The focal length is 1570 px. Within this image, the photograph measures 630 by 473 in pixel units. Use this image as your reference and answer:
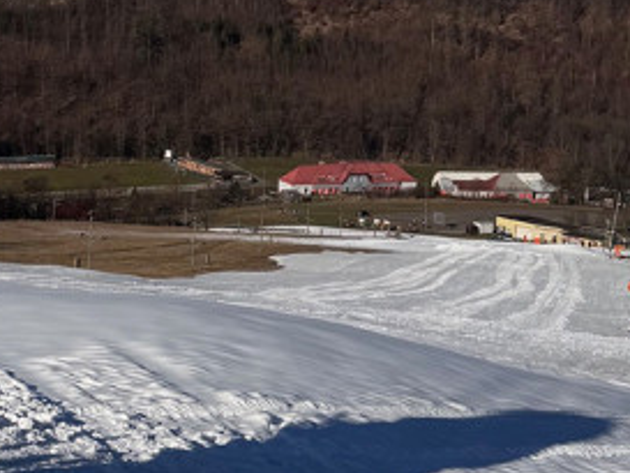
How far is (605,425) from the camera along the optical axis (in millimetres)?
20804

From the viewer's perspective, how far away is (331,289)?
65.0 metres

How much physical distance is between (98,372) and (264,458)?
3013mm

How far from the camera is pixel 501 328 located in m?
46.8

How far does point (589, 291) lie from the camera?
7133 centimetres

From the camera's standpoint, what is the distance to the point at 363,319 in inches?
1591

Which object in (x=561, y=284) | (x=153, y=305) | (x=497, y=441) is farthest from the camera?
(x=561, y=284)

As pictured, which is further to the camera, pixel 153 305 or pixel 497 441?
pixel 153 305

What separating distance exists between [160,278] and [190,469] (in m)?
53.5

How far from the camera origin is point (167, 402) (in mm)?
16163

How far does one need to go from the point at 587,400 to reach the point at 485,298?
137ft

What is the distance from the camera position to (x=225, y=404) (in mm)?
16642

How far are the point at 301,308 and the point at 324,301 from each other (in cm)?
793

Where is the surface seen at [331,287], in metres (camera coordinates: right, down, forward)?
(0.65, 2.14, 66.47)

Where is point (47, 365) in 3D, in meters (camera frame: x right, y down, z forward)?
(-2.91, 1.41, 16.95)

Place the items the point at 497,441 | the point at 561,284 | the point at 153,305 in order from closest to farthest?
1. the point at 497,441
2. the point at 153,305
3. the point at 561,284

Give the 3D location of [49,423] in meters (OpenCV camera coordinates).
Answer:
(-2.48, 1.75, 14.53)

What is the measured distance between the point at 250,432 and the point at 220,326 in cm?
702

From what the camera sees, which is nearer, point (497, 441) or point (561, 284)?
point (497, 441)

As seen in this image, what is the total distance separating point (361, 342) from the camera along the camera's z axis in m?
24.6

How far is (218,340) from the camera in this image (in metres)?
20.9

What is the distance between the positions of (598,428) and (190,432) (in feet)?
23.5
